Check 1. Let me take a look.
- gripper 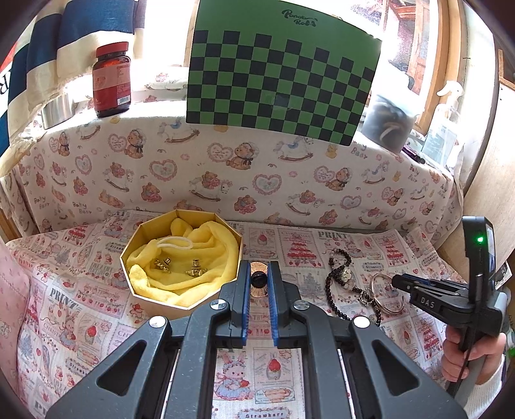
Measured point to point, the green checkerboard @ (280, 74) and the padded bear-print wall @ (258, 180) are 14 centimetres apart.
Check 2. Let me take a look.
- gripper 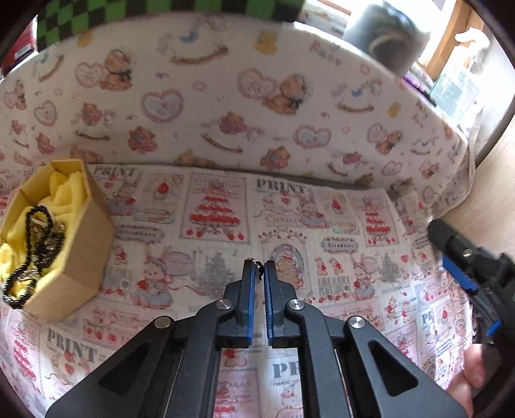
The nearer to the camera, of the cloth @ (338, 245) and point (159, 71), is point (159, 71).
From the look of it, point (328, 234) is 18 centimetres from the camera.
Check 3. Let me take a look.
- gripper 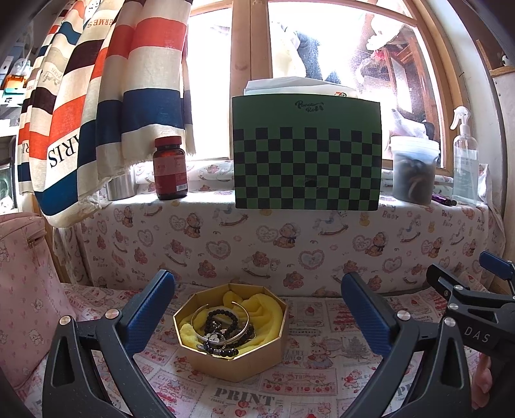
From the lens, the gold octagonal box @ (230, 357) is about 13 centimetres away.
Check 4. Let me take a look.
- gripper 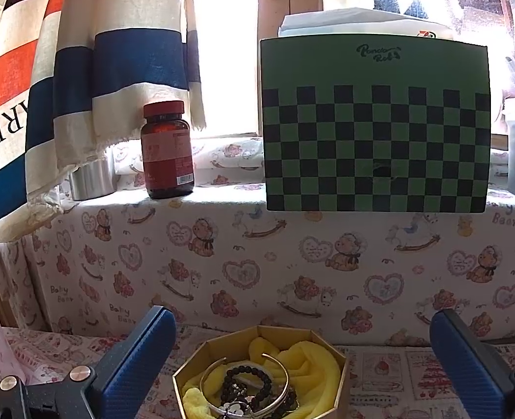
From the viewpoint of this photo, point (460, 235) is 22 centimetres away.
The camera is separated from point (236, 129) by 44 centimetres.
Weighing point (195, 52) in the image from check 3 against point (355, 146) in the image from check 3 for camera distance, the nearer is point (355, 146) in the image from check 3.
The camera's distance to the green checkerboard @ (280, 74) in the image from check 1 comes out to 14 centimetres.
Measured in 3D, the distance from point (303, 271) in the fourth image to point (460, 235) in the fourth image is 15 centimetres.
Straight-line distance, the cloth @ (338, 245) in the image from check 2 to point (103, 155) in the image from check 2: 25 centimetres.
